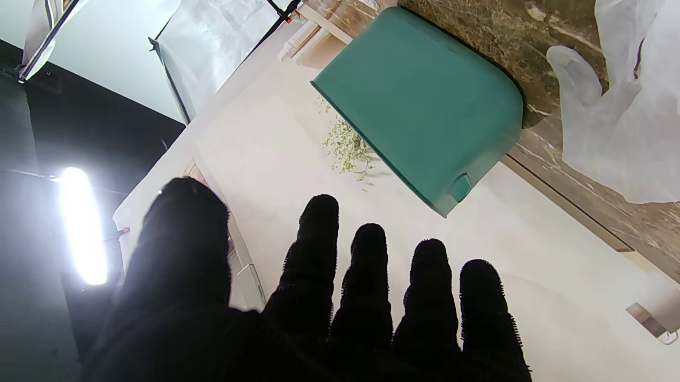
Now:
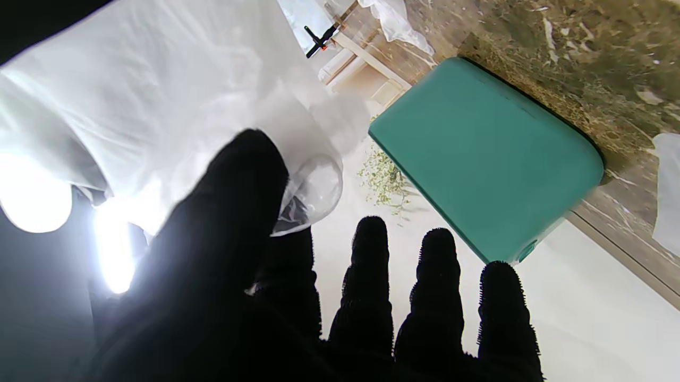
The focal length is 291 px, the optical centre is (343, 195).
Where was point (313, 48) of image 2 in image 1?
[277, 21]
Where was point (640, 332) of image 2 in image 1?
[577, 268]
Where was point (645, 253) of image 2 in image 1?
[574, 189]
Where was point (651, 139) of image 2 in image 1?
[547, 59]
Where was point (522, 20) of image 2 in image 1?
out of view
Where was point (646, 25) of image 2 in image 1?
out of view
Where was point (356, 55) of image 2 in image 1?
[320, 26]
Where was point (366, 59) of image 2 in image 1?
[329, 29]
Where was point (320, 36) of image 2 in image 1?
[284, 8]
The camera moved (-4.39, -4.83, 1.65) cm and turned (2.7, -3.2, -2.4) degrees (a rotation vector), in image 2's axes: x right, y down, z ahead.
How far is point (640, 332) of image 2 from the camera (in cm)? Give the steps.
Same point in image 1: (577, 268)
Lens distortion: too large to triangulate
Depth ≈ 42.6 cm
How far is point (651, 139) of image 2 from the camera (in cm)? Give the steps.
Same point in image 1: (547, 59)
Lens distortion: too large to triangulate
Depth ≈ 20.4 cm
